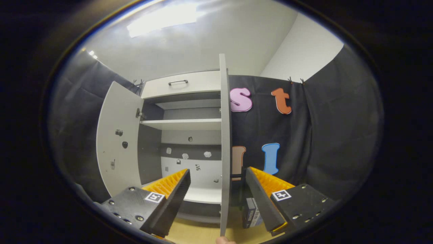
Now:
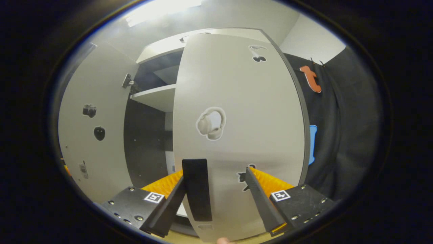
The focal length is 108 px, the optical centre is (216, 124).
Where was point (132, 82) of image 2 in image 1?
[140, 113]
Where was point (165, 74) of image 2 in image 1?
[162, 104]
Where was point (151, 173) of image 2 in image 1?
[150, 170]
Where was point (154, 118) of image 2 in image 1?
[154, 135]
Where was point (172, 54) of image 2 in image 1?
[164, 97]
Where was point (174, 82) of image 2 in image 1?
[168, 108]
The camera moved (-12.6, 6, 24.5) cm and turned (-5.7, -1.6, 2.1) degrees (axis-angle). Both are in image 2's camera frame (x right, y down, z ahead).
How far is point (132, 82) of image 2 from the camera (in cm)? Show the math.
In image 1: (140, 113)
Lens distortion: too large to triangulate
Estimated depth ≈ 26.2 cm
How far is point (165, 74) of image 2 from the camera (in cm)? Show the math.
In image 1: (162, 104)
Lens distortion: too large to triangulate
Estimated depth ≈ 41.1 cm
